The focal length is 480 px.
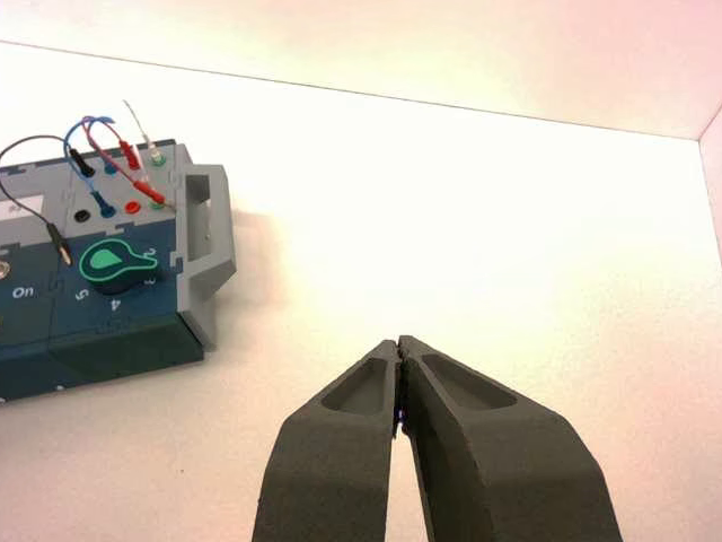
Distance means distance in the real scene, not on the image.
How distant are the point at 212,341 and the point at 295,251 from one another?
0.130 metres

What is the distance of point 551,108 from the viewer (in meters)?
0.612

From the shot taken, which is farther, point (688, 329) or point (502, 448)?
point (688, 329)

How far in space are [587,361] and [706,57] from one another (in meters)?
0.369

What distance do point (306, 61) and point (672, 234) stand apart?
0.498 meters

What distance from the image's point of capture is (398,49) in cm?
59.3

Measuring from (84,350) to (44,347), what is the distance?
0.088 ft

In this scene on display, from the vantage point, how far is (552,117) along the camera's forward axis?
0.622 metres

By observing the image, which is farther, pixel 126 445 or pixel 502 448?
pixel 126 445

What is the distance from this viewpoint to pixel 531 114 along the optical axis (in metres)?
0.625

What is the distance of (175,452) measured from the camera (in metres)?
0.408

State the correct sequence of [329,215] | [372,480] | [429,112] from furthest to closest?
[429,112]
[329,215]
[372,480]

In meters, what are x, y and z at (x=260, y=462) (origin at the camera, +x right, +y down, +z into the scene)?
(-0.084, 0.159, 0.401)

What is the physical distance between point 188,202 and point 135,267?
0.093 metres

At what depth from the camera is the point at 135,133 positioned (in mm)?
624

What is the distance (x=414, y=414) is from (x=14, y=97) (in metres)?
0.790

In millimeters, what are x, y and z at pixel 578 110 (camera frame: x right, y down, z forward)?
(278, -206, 603)

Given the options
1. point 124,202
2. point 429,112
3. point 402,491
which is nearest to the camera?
point 402,491

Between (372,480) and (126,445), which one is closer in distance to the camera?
(372,480)

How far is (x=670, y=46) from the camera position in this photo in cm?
51.3

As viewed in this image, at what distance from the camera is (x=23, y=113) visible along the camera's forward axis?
2.138 feet

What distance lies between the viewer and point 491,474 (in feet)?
0.231

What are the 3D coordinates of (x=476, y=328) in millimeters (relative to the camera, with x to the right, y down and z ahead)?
(113, 55, 465)
